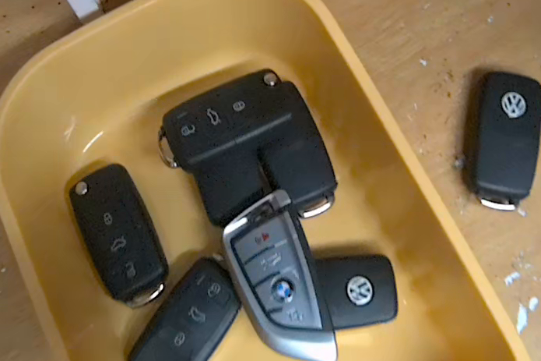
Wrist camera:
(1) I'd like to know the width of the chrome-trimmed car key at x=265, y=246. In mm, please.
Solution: About 35mm, judging by the image.
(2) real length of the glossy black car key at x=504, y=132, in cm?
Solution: It measures roughly 6.8cm.
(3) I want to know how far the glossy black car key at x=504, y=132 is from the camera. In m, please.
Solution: The camera is 0.272m from the glossy black car key at x=504, y=132.
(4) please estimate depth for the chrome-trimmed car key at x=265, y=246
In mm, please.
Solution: That's 249mm.
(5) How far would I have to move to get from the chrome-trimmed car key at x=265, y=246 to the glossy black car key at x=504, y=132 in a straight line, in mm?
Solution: Roughly 137mm.
